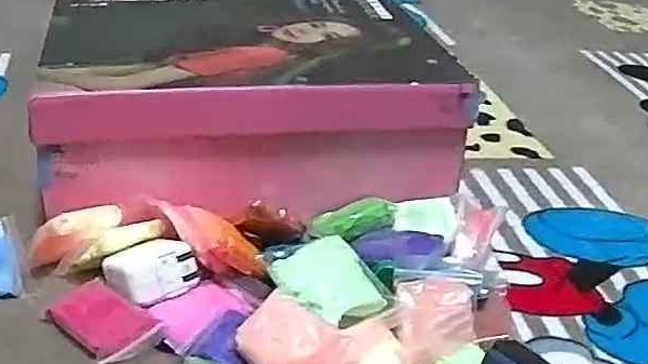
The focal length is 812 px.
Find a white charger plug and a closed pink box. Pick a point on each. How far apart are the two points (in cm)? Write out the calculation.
White charger plug: at (152, 273), depth: about 45.4 cm
Closed pink box: at (248, 128), depth: about 49.8 cm
Offset across the image: about 10.0 cm
Depth offset = 49.8 - 45.4 = 4.4 cm
Straight-line distance = sqrt(offset across the image^2 + depth offset^2) = sqrt(10.0^2 + 4.4^2) = 10.9 cm
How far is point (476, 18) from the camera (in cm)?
100.2
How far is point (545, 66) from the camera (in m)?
0.860
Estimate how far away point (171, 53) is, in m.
0.536
